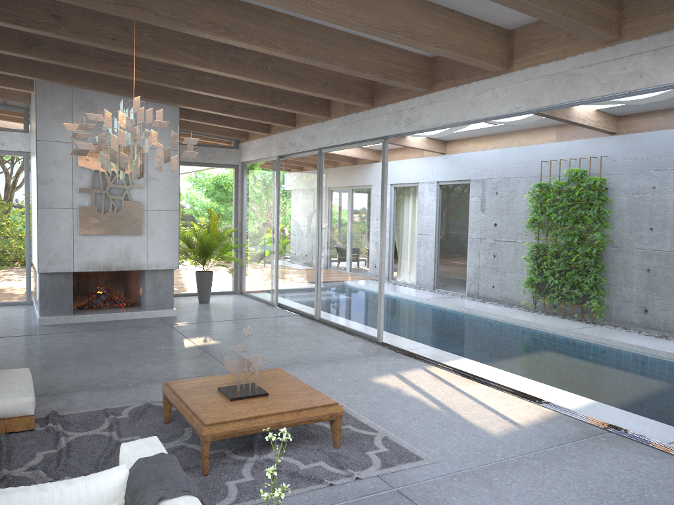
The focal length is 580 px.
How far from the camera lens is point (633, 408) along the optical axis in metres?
5.56

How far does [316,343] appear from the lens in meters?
7.75

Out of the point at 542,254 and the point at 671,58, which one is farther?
the point at 542,254

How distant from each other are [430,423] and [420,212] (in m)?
9.25

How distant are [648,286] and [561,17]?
19.7 ft

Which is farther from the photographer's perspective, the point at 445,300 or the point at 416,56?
the point at 445,300

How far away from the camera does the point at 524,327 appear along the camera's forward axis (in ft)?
31.3

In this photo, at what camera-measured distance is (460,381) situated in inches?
241

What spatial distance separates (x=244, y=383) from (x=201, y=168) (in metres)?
7.97

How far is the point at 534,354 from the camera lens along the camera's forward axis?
7.65 meters

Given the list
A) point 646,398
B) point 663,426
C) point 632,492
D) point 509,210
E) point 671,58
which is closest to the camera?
point 632,492

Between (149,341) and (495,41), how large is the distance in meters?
5.50

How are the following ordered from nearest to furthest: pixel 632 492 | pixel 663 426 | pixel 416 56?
pixel 632 492 < pixel 663 426 < pixel 416 56

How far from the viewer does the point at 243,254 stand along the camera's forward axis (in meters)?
12.1

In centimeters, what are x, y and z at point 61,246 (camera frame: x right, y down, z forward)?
(-406, -8, 861)

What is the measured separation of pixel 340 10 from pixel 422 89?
6.94ft

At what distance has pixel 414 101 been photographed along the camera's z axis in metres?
6.86

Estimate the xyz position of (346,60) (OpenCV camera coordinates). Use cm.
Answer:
(10, -199, 604)

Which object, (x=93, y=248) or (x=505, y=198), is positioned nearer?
(x=93, y=248)

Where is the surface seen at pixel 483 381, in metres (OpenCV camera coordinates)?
(1.53, 1.35, 6.09)

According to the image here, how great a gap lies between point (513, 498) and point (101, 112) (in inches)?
307

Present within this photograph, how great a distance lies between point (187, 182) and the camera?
38.1 ft

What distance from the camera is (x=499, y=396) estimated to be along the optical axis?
5.63 meters
